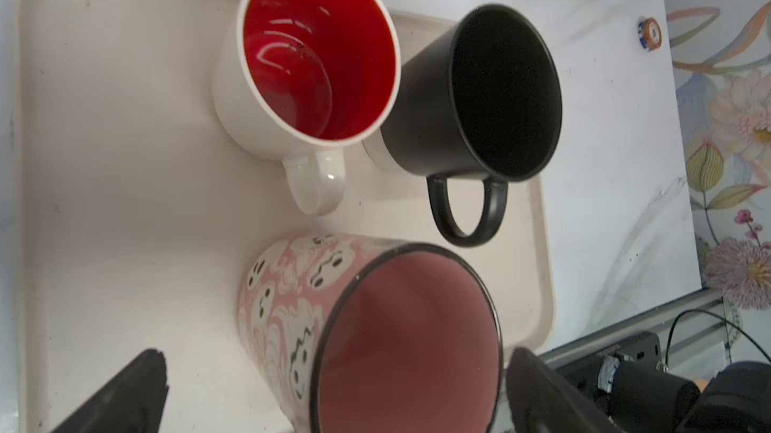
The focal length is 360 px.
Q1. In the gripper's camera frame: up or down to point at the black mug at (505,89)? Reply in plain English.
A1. Shift up.

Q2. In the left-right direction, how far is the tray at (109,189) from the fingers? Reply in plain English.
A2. 12.0 centimeters to the left, more or less.

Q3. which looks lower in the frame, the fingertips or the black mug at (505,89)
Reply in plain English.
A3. In the frame, the fingertips appear lower than the black mug at (505,89).

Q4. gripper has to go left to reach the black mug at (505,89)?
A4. no

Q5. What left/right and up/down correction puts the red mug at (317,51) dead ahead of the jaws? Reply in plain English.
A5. Approximately 1.0 centimeters to the left and 4.7 centimeters up.

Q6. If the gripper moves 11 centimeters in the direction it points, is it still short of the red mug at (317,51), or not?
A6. yes

